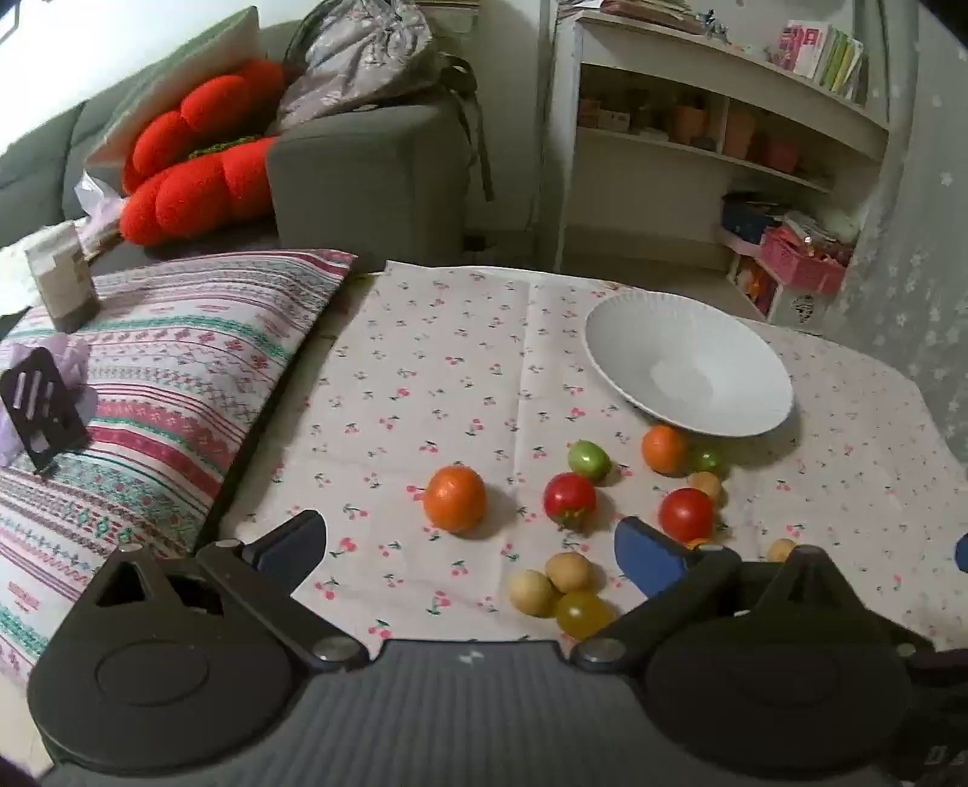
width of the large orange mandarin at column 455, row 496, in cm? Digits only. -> 4.0
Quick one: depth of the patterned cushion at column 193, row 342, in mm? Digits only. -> 333
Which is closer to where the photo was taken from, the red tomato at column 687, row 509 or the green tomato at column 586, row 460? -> red tomato
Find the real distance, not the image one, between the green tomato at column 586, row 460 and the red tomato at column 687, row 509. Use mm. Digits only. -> 81
